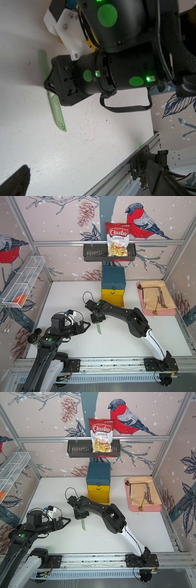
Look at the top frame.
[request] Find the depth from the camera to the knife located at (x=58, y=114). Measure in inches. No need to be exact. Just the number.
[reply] 11
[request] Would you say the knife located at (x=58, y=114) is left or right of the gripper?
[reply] left
